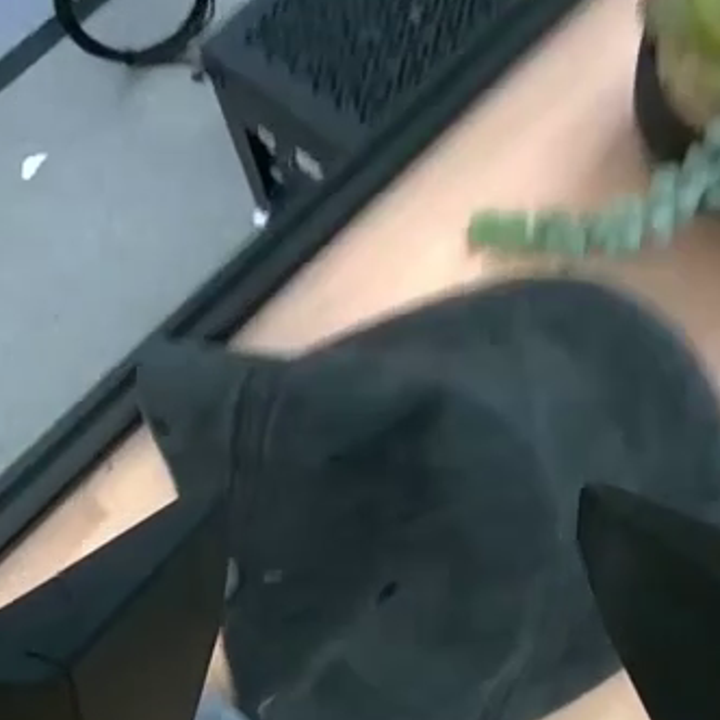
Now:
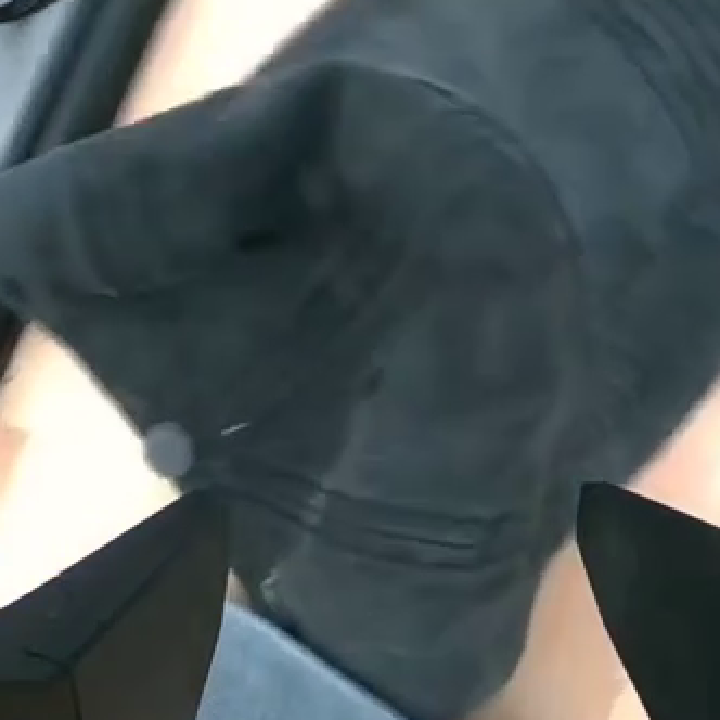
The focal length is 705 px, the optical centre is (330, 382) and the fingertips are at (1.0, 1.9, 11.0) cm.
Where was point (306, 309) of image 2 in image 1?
[354, 513]
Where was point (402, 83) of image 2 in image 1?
[483, 416]
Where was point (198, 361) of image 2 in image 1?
[263, 517]
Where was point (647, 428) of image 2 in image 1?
[563, 686]
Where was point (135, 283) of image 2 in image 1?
[249, 455]
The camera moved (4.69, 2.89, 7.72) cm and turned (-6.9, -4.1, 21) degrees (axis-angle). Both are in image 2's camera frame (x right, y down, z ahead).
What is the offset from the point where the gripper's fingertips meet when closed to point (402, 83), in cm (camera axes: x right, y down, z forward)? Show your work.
In image 1: (483, 416)
Lens distortion: small
Without the rotation = (483, 416) rotated by (6.9, 4.1, -21) degrees = (523, 265)
Disparity in y = 265 - 83 = 182 px
Pixels from centre = 265 - 382 = -117 px
Depth = (focal length · move down - pixels from centre · move ahead) / disparity = (705 · 2.89 - (-117) · 7.72) / 182 = (2037.45 - (-903.24)) / 182 = 2940.69 / 182 = 16.2 cm
Right of the camera = (x - centre x) · depth / focal length = (402 - 330) · 16.2 / 705 = 1.7 cm
Down from the camera = (y - centre y) · depth / focal length = (83 - 382) · 16.2 / 705 = -6.9 cm
Offset = (right, down, depth) - fingertips = (1.7, -6.9, 16.2) - (1.0, 1.9, 11.0) = (0.7, -8.8, 5.2) cm
Between the fingers? no
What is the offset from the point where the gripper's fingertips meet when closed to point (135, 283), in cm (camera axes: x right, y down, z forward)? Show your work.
In image 1: (249, 455)
Lens distortion: small
Without the rotation = (249, 455) rotated by (6.9, 4.1, -21) degrees = (315, 386)
Disparity in x = 315 - 135 = 180 px
Pixels from centre = 315 - 330 = -15 px
Depth = (focal length · move right - pixels from centre · move ahead) / disparity = (705 · 4.69 - (-15) · 7.72) / 180 = (3306.45 - (-115.8)) / 180 = 3422.25 / 180 = 19.0 cm
Right of the camera = (x - centre x) · depth / focal length = (135 - 330) · 19.0 / 705 = -5.3 cm
Down from the camera = (y - centre y) · depth / focal length = (283 - 382) · 19.0 / 705 = -2.7 cm
Offset = (right, down, depth) - fingertips = (-5.3, -2.7, 19.0) - (1.0, 1.9, 11.0) = (-6.3, -4.6, 8.0) cm
Between the fingers? no
